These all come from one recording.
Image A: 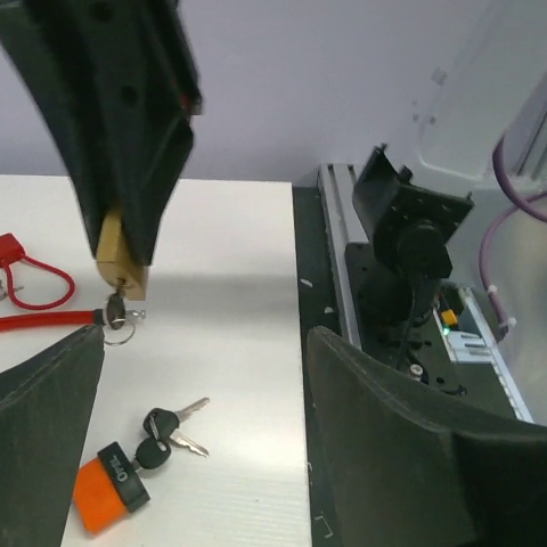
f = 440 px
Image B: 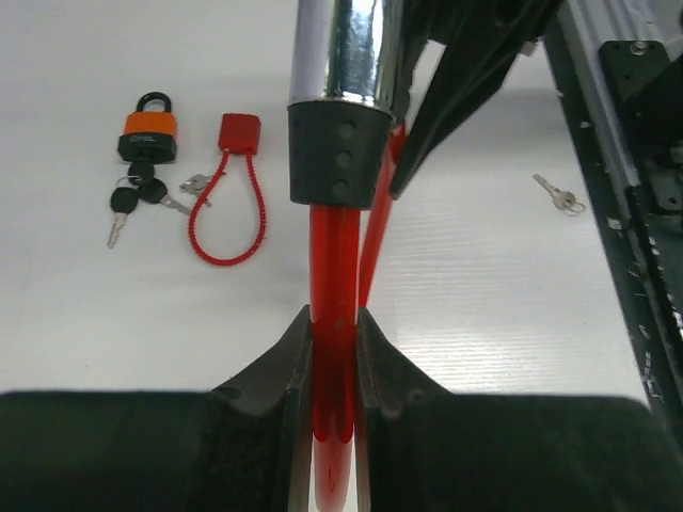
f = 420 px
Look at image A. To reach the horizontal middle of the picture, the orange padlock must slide right.
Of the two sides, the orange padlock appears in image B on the left.
